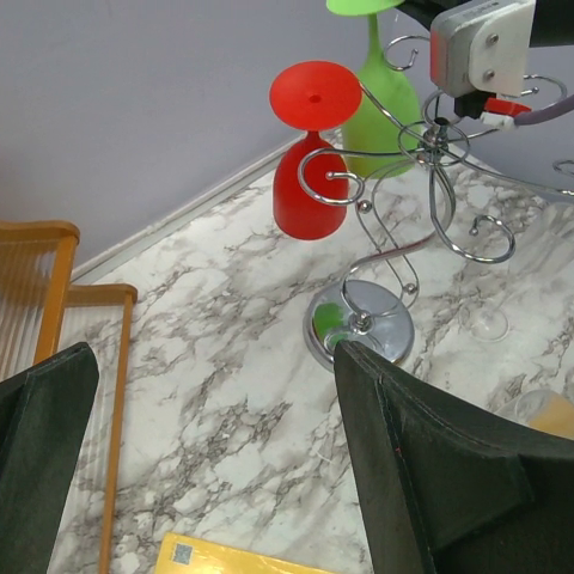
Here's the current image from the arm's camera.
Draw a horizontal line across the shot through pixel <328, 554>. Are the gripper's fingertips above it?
yes
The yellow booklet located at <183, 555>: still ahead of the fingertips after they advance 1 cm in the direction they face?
yes
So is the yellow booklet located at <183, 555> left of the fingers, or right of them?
left
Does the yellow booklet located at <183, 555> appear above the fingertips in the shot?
no
